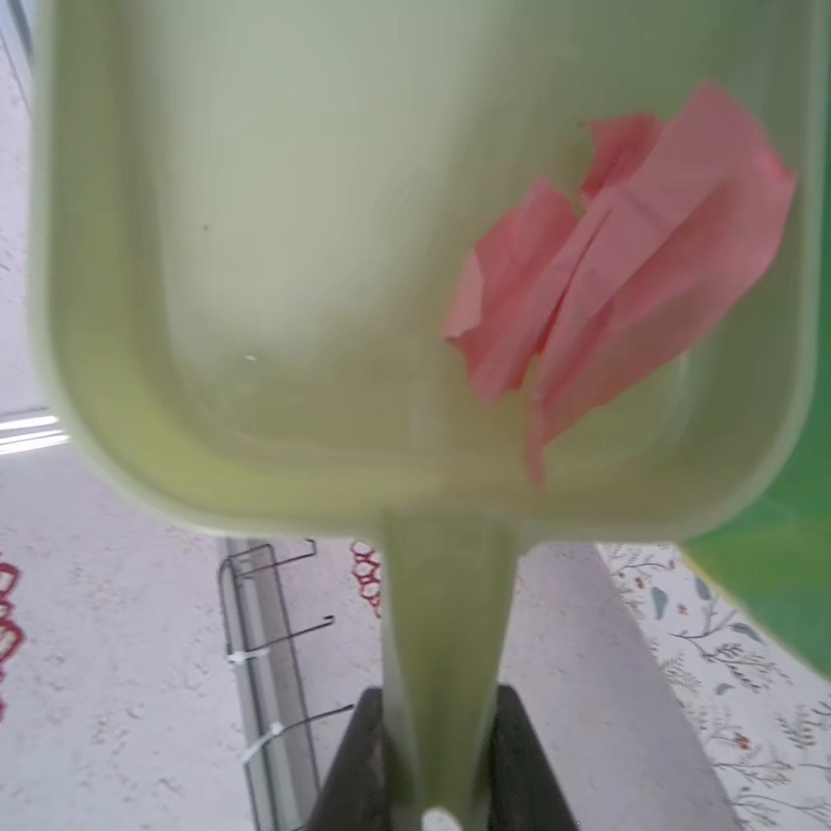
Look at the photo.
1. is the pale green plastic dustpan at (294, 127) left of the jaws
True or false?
true
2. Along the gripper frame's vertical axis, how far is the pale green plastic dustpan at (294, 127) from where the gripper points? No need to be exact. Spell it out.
up four inches
